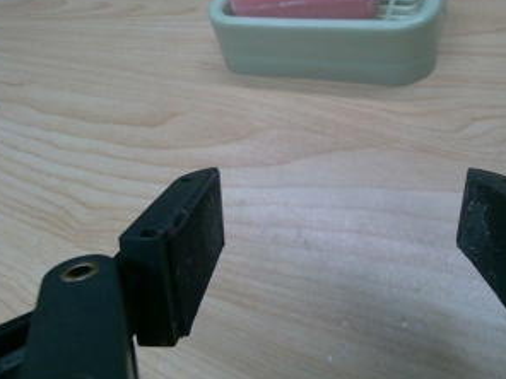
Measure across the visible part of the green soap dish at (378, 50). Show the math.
True span ≈ 11.4 cm
Opposite edges: (214, 29), (440, 29)
Span in the image = 440 - 214 = 226 px
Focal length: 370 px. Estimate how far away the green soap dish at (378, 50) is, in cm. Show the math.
Distance from the camera = focal length * true span / span in the image = 370 * 11.4 / 226 = 18.7 cm
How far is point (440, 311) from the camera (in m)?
0.13
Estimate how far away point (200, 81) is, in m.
0.22
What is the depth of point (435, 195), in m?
0.15
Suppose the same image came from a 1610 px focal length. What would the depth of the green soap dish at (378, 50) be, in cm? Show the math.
Distance from the camera = focal length * true span / span in the image = 1610 * 11.4 / 226 = 81.2 cm
